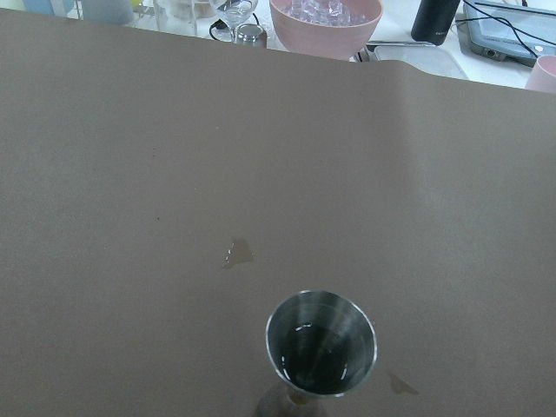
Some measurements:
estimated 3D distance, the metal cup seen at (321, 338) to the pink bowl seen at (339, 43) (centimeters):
56.1
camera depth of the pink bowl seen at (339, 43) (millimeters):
646
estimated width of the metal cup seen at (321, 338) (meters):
0.048
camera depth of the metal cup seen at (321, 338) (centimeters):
19.9
